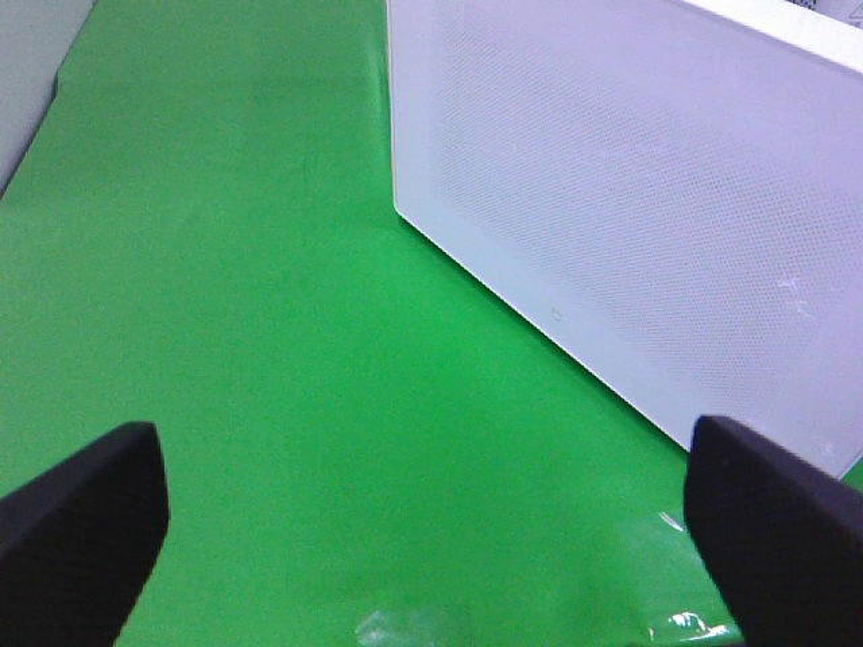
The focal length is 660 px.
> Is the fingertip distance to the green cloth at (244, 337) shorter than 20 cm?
no
